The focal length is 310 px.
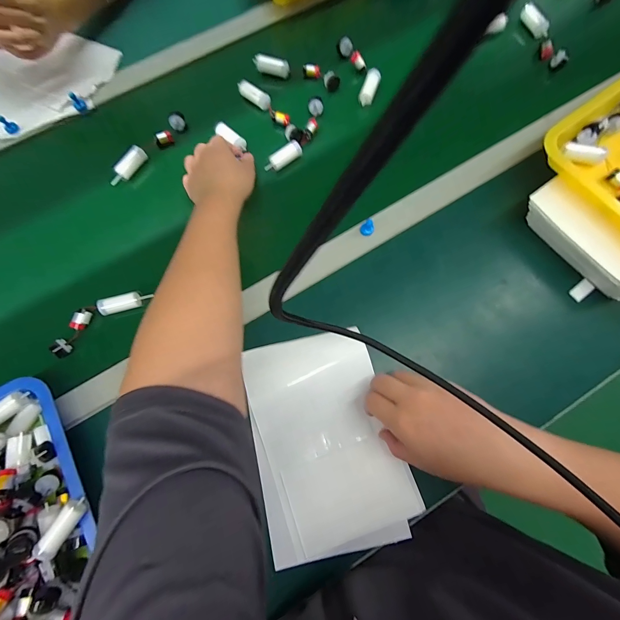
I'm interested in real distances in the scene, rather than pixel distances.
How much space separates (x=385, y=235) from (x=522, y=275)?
0.190m

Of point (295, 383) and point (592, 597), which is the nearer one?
point (592, 597)

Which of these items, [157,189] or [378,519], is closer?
[378,519]

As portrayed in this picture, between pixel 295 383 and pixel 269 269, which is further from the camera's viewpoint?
pixel 269 269

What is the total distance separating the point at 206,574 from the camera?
14.8 centimetres

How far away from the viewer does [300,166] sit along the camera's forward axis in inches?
18.94

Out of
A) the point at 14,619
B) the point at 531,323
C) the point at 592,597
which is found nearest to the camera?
the point at 592,597

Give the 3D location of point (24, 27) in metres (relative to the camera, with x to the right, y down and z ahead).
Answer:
(-0.404, -0.400, 0.439)

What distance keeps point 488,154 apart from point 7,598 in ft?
2.342

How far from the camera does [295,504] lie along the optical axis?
349mm

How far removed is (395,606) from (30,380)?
0.440 meters

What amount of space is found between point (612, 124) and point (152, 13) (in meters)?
0.737

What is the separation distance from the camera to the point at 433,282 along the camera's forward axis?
42.6 cm

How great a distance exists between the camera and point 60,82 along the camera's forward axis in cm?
51.9

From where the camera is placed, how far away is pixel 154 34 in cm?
54.2

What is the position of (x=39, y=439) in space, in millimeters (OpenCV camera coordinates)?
(-312, 149, 358)

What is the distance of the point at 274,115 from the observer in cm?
48.3

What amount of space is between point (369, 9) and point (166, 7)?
375 mm

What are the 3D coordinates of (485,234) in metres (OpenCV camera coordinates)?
(0.239, -0.103, 0.423)

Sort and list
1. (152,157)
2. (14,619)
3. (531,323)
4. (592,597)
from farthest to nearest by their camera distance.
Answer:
1. (152,157)
2. (531,323)
3. (14,619)
4. (592,597)

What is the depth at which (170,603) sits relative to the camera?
0.136 m

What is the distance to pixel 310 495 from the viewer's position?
351 millimetres

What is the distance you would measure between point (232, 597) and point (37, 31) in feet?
2.329
